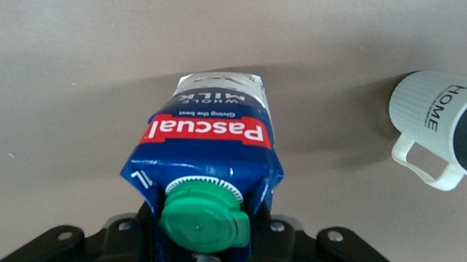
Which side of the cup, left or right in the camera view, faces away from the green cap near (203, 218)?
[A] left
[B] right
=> B
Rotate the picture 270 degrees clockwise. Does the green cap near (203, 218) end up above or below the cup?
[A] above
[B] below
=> B
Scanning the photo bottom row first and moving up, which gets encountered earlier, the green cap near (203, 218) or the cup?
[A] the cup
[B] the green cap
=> B
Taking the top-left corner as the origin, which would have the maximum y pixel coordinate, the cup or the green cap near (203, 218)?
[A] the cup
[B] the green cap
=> B
